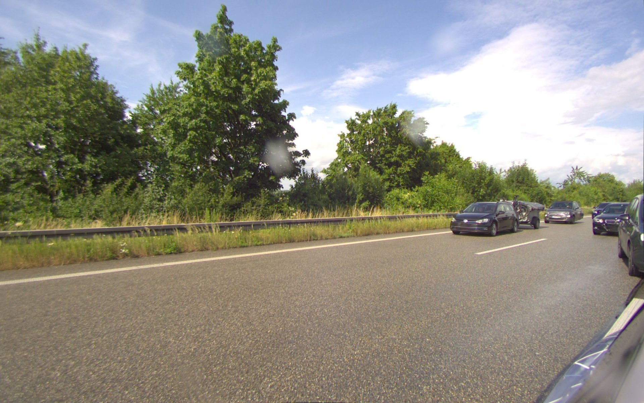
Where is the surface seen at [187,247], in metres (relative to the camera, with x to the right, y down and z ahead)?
(-3.69, 1.36, 9.44)

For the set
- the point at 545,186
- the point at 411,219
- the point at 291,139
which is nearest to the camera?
the point at 411,219

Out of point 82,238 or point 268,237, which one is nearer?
point 82,238

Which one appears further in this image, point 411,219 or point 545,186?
point 545,186

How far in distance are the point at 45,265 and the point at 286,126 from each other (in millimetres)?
10302

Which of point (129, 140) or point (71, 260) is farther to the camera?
point (129, 140)

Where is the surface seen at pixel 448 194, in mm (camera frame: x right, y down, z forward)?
(9247, -212, 23449)

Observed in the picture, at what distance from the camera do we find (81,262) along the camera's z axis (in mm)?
7656

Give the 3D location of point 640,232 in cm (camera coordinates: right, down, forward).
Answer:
(620, 65, 638)

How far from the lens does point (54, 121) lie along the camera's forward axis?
11495 mm

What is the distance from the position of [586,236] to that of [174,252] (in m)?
15.2

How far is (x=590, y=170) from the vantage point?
70.2 metres

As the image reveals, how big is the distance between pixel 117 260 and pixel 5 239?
87.6 inches

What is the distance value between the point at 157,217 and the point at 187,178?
449 centimetres

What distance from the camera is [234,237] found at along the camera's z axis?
1040 cm

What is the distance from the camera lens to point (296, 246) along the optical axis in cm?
1040

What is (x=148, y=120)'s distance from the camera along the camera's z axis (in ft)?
68.4

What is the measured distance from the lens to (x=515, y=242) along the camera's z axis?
11.3m

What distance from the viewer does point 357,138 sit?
31349mm

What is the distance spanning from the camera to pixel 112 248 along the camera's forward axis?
834cm

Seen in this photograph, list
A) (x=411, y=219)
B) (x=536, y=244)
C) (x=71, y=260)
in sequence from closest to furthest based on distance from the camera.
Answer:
(x=71, y=260) < (x=536, y=244) < (x=411, y=219)

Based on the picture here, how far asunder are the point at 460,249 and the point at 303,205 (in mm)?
7805

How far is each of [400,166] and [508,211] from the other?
19923 millimetres
